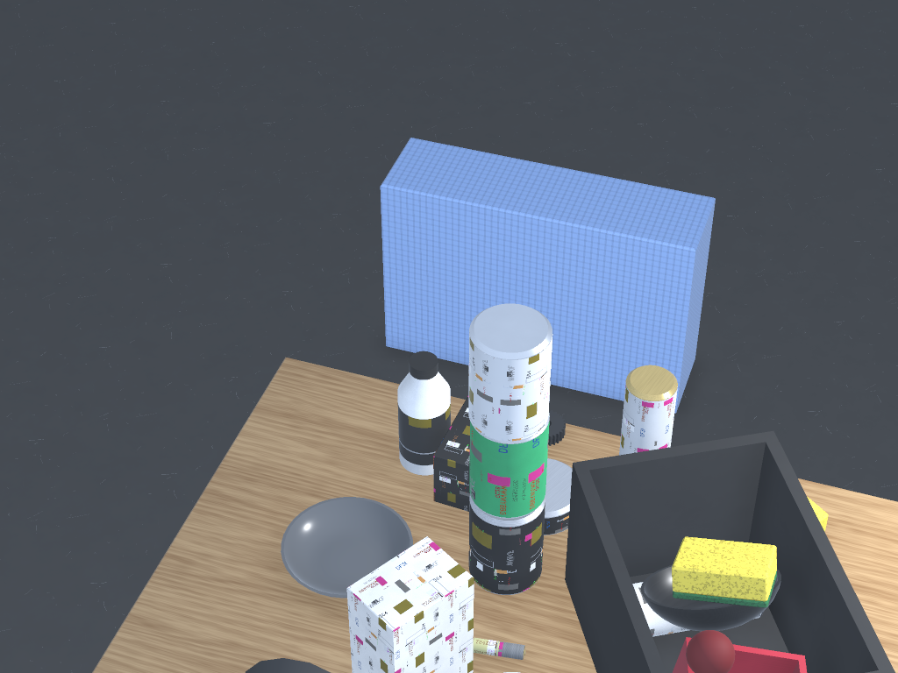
The scene depth at the spot at 108,612 is 2.9 m.
Of the bottle located at 423,413 and the sponge located at 724,571, the lower depth value goes to the sponge.
The picture puts the can located at 648,409 at a depth of 1.7 m.
Along the camera's viewing axis, the spot at 466,634 is 1.6 m out.
The camera's distance to the spot at 467,596 comes out to 1.5 m.
Taking depth into account, the sponge located at 724,571 and the bowl located at 342,542 are 0.4 m apart.
From the viewpoint of this photo, the bowl located at 342,542 is 1.8 m away.
